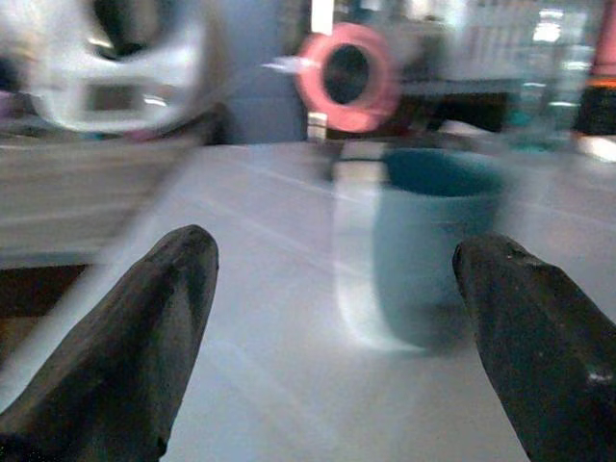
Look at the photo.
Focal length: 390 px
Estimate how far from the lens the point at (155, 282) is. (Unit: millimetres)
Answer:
Close to 70 millimetres.
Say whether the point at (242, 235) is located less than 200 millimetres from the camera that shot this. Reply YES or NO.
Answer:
NO.
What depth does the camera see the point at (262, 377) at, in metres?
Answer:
Its depth is about 0.178 metres.
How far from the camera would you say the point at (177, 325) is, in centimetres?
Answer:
It's 7.4 centimetres away.
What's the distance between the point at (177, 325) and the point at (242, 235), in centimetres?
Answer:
It comes to 24.0 centimetres.
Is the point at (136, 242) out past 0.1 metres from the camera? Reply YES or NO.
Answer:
YES.
